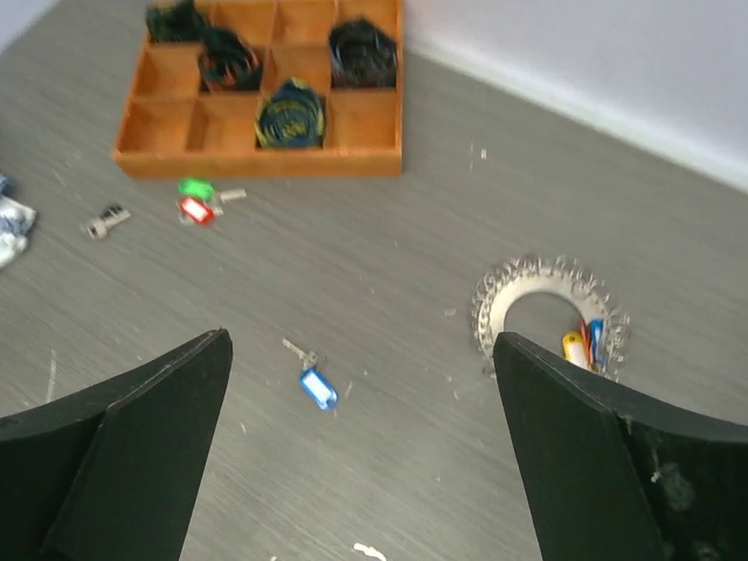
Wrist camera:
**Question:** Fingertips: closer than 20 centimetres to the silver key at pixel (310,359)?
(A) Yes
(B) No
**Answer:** B

